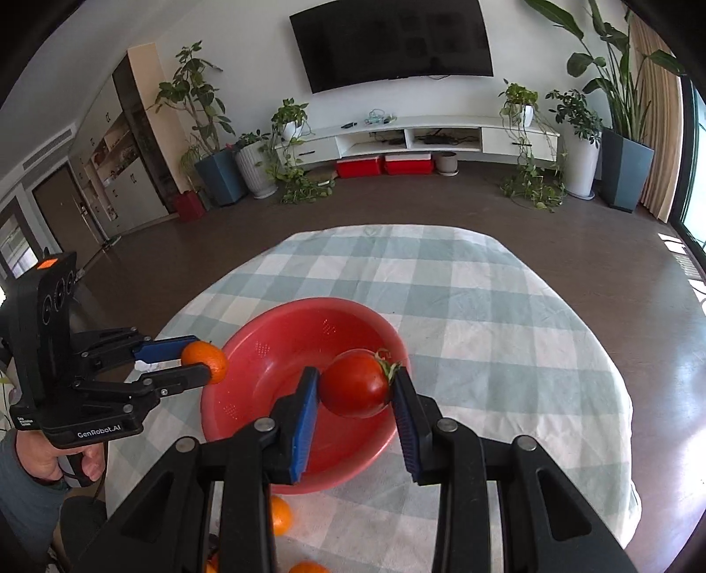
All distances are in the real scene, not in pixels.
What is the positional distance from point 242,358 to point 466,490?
264 millimetres

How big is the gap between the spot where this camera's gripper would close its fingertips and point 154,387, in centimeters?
13.5

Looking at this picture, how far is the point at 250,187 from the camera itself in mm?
2085

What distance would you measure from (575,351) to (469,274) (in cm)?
17.6

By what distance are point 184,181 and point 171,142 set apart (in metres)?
0.525

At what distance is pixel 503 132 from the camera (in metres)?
1.208

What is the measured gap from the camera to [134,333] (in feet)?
0.584

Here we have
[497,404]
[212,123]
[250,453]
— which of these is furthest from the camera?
[212,123]

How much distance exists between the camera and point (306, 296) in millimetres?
381

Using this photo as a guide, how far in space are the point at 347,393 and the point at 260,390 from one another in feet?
0.667

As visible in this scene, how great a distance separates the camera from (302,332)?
29.6cm

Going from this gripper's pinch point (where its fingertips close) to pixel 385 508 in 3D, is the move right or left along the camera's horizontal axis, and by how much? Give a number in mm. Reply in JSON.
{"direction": "right", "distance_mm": 25}

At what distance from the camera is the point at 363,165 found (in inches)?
73.71

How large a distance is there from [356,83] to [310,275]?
1929 mm

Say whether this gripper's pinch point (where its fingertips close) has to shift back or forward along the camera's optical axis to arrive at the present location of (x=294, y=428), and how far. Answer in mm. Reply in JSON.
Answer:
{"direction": "back", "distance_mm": 50}

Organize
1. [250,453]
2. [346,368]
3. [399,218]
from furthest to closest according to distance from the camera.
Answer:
[399,218]
[346,368]
[250,453]

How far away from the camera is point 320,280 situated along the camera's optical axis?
0.400 meters

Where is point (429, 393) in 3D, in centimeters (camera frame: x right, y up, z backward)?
(7.3, -8.4, -24.5)

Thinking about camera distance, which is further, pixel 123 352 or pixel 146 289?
pixel 146 289

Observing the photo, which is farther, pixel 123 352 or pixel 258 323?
pixel 258 323

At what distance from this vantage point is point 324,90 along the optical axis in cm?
157.9

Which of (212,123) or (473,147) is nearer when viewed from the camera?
(473,147)

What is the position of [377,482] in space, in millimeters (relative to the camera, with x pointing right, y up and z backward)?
(20, -151, -195)

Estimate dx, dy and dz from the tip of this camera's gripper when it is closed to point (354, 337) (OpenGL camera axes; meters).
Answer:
(0.000, 0.005, -0.144)

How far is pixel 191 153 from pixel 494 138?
8.831ft

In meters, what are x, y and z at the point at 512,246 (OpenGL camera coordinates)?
(0.742, 0.279, -1.087)

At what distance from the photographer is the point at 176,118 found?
1.969 m
